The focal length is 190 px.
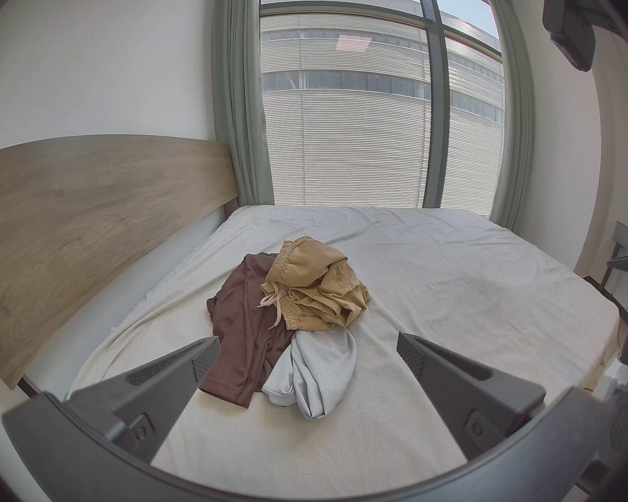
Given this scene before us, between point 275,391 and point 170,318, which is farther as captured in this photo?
point 170,318

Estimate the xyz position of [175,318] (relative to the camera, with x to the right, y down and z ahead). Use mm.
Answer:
(-347, 174, 399)

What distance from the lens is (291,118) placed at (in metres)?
1.243

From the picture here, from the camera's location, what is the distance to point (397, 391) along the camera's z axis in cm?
27.8

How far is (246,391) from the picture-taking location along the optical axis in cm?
26.0

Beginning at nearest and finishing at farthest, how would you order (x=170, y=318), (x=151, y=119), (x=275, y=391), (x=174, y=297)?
(x=275, y=391)
(x=170, y=318)
(x=174, y=297)
(x=151, y=119)

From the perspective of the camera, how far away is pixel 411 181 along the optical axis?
4.848ft

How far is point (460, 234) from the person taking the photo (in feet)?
2.969

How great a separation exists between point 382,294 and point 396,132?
1407 mm

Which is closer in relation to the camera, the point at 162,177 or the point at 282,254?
the point at 282,254

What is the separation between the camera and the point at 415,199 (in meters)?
1.543

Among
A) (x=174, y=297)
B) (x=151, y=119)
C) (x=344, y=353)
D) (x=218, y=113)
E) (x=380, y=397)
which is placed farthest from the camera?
(x=218, y=113)

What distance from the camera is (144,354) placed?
0.290m

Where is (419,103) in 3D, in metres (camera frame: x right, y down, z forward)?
(0.877, -1.190, 1.194)

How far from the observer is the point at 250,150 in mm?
1165

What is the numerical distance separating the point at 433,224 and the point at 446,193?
671mm

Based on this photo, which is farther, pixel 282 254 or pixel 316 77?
pixel 316 77

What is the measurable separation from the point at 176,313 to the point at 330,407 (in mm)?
430

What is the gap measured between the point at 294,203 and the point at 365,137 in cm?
78.1

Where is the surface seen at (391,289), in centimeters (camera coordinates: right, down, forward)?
(22.5, 11.4, 53.4)

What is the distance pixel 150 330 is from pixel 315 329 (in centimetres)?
39.7

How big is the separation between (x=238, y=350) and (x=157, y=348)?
201 millimetres

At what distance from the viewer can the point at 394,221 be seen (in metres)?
1.075
